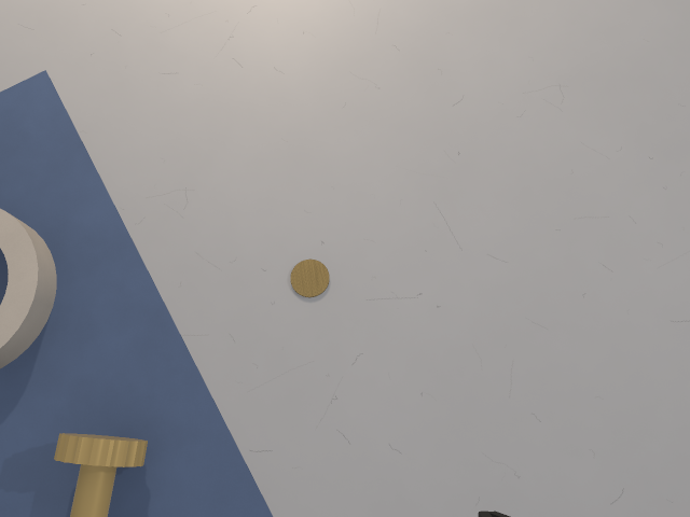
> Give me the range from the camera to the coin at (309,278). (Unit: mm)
Around 388 mm.
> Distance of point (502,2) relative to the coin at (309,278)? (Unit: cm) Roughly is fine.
My estimate is 26 cm.
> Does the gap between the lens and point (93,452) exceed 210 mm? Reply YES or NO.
YES.
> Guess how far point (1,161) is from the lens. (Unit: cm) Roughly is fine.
42 cm, roughly.
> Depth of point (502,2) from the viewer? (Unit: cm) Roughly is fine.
Looks like 45 cm.
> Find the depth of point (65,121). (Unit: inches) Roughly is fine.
It's about 17 in away.
